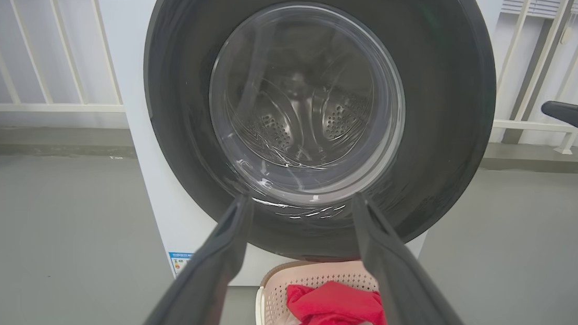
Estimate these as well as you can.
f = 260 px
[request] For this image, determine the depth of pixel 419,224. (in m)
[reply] approximately 0.382 m
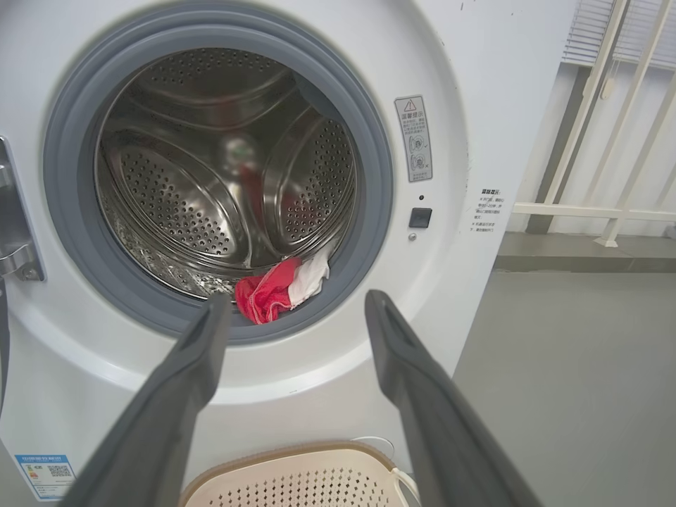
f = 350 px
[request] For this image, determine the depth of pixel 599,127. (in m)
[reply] approximately 1.361 m
